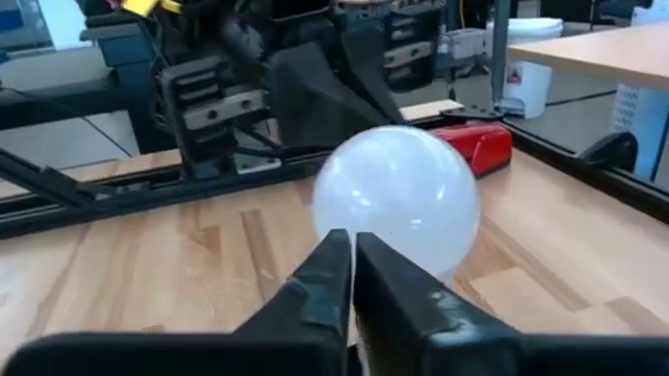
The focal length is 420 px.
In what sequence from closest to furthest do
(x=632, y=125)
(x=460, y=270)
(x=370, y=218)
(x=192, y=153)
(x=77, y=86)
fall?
(x=370, y=218), (x=192, y=153), (x=460, y=270), (x=77, y=86), (x=632, y=125)

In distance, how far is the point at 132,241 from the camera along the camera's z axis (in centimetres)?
39.8

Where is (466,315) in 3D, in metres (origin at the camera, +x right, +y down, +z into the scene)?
(0.020, 0.020, 0.066)

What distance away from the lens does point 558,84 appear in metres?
3.090

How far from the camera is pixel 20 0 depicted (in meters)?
3.906

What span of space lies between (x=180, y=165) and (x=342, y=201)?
0.410 metres

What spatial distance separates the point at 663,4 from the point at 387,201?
4.859ft

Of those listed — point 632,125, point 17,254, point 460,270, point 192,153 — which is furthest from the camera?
point 632,125

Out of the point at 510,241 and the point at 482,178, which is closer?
the point at 510,241

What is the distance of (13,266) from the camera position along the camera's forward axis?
1.232 ft

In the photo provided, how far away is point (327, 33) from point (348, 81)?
3.6 centimetres

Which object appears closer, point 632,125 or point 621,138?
point 621,138

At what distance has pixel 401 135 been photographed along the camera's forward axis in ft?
0.495

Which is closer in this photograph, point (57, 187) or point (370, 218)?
point (370, 218)

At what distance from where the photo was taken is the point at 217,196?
46.9cm

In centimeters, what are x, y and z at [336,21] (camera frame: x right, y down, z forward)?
(0.1, -10.6, 26.4)

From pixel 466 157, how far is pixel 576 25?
3883 millimetres

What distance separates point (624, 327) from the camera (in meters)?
0.267

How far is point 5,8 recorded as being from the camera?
3870mm

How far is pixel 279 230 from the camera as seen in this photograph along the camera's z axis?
396mm

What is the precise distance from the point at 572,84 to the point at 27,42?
16.362ft

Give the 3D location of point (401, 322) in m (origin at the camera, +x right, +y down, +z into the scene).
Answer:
(0.010, 0.021, 0.066)

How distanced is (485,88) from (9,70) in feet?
9.700
